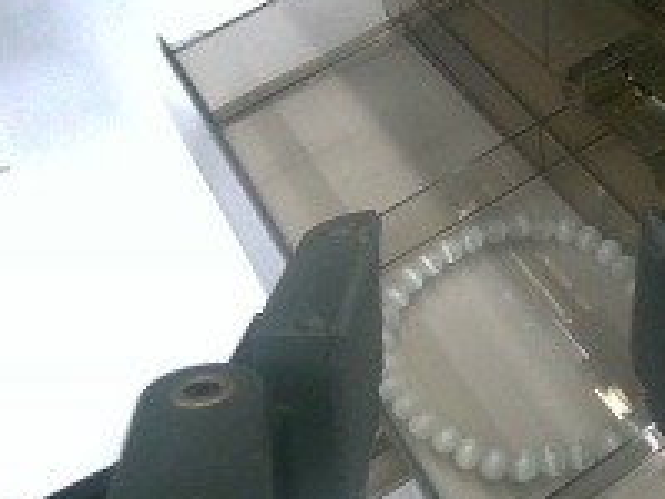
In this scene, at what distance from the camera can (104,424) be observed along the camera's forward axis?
0.174 meters

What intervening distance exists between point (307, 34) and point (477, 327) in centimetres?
9.9

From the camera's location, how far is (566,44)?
140mm

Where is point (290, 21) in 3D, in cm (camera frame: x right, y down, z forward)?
(-1.0, -6.2, 20.3)

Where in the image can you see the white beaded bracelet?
(503, 354)

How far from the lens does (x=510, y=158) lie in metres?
0.182

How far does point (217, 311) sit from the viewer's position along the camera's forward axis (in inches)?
7.24

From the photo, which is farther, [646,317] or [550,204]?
[550,204]

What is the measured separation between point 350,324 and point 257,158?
0.137 m

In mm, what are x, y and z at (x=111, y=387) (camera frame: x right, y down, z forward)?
(-51, 33, 179)

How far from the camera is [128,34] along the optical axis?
260mm

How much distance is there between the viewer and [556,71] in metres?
0.149

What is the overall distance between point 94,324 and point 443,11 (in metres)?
0.119

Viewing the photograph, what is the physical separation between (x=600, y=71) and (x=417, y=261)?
64mm

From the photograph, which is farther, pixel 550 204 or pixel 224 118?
pixel 224 118

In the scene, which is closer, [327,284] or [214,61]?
[327,284]

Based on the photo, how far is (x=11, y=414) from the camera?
0.598ft

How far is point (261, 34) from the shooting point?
20.2 cm
